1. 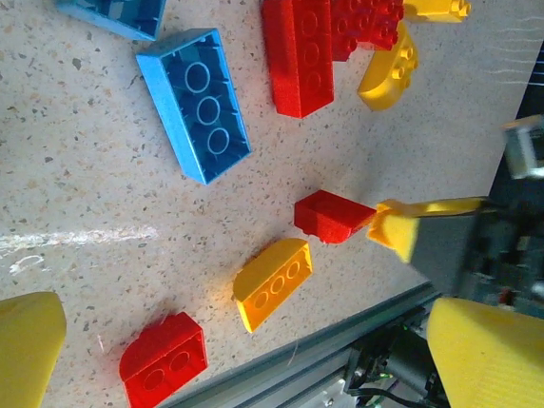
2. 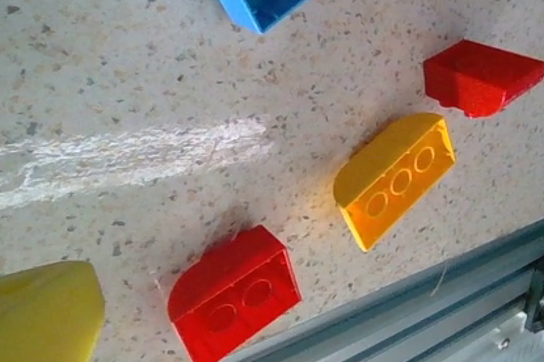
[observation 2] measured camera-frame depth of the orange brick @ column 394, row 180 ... 23 cm.
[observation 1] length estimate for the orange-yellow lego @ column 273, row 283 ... 6 cm.
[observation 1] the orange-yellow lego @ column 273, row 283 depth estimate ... 24 cm.
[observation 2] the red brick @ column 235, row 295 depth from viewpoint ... 19 cm.
